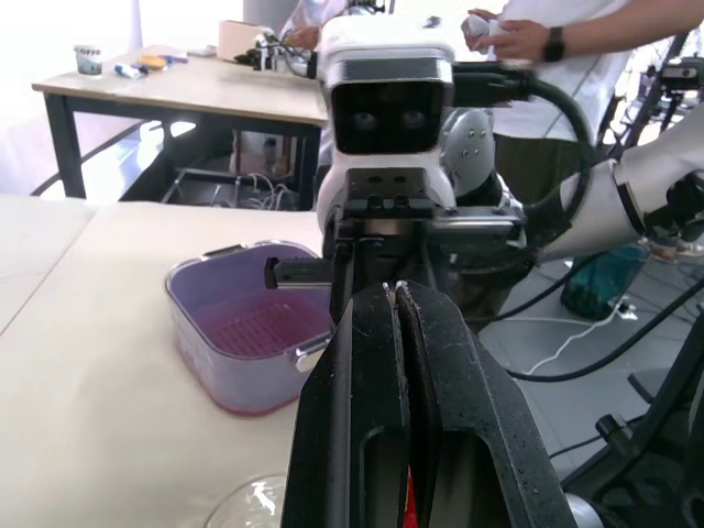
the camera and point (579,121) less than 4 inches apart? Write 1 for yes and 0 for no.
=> 0
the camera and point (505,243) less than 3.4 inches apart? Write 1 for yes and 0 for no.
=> 0
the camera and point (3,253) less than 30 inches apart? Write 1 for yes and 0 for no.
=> 1
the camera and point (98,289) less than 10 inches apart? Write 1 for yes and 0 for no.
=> 0
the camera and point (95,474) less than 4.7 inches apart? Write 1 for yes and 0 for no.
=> 0
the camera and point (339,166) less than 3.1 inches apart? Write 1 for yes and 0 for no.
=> 0
